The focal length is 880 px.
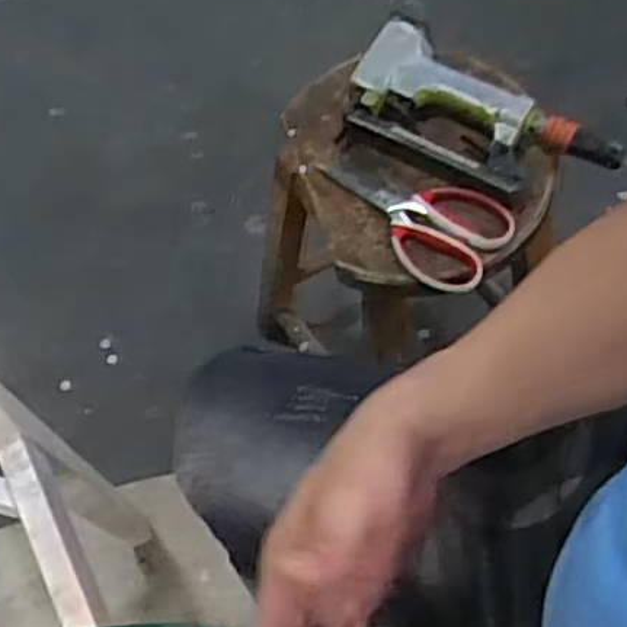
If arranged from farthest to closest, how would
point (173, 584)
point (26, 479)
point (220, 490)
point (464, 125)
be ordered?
point (173, 584) > point (464, 125) > point (26, 479) > point (220, 490)

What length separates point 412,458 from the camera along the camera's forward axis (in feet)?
1.512

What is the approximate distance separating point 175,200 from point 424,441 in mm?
912

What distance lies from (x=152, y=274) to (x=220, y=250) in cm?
10.4

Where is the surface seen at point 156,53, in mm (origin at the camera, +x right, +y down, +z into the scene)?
(-255, -422, 1459)

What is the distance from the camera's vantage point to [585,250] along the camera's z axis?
1.619 ft

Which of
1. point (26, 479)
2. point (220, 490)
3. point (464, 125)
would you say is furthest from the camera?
point (464, 125)

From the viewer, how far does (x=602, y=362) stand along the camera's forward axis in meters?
0.483

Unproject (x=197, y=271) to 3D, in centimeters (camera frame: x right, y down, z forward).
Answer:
(-17.0, -6.1, 129.3)

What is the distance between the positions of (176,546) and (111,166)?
0.542 m

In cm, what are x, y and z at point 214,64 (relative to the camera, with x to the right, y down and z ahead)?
(-17.9, -45.0, 162.7)

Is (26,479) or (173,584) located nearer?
(26,479)

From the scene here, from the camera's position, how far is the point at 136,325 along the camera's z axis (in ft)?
4.171

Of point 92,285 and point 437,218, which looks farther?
point 92,285

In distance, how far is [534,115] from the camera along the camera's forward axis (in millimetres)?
801

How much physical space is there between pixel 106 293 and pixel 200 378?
2.015 feet

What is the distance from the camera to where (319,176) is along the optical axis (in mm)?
817

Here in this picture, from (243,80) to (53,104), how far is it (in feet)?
1.242

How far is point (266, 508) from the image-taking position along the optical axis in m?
0.636

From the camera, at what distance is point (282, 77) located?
5.723 feet

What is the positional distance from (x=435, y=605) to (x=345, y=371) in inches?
7.14

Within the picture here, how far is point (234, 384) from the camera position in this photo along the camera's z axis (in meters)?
0.666

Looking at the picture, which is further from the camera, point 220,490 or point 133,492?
point 133,492
